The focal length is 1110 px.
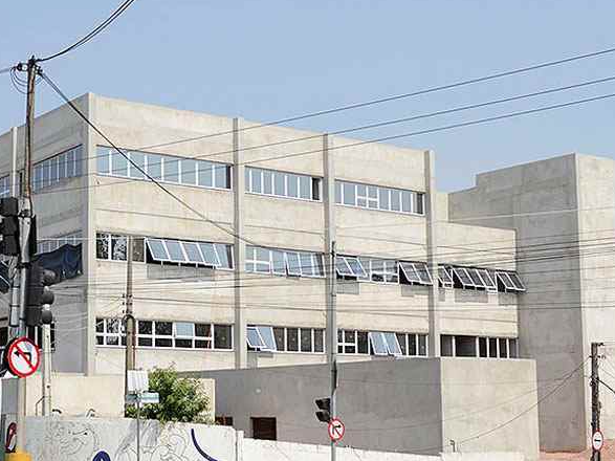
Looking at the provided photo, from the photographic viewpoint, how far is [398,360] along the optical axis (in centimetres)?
4531

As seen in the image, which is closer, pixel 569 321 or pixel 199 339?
pixel 199 339

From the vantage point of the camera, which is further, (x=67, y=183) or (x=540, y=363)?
(x=540, y=363)

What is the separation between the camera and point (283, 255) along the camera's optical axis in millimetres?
54362

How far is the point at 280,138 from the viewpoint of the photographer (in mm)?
55107

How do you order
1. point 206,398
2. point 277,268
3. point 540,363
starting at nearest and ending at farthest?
point 206,398 < point 277,268 < point 540,363

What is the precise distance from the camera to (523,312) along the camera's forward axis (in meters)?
65.5

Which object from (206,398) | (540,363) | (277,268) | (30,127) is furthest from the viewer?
(540,363)

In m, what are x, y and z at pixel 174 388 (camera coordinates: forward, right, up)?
(40.38, -4.88, -5.81)

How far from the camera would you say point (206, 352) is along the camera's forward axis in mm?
50390

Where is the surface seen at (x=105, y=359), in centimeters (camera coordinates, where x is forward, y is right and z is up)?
(4665, -864, -554)

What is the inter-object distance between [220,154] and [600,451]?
2505cm

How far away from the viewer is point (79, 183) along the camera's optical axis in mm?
48062

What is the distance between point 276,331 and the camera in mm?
53632

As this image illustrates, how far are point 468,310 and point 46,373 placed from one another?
2858cm

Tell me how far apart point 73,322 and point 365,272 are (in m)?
16.9

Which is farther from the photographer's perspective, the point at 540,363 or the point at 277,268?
the point at 540,363

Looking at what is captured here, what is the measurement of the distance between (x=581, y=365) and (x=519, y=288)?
560cm

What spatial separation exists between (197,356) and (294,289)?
6.86 metres

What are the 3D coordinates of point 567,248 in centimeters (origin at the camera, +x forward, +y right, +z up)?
(6548, 1458, -111)

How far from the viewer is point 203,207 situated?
51497 mm

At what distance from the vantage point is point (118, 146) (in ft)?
160

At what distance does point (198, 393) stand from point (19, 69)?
85.5 ft
